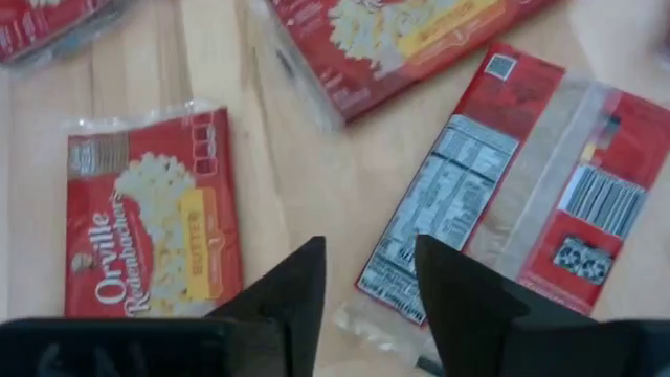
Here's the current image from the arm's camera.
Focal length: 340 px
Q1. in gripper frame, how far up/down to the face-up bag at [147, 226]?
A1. 32 millimeters down

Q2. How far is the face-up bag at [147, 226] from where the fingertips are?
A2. 146 millimeters

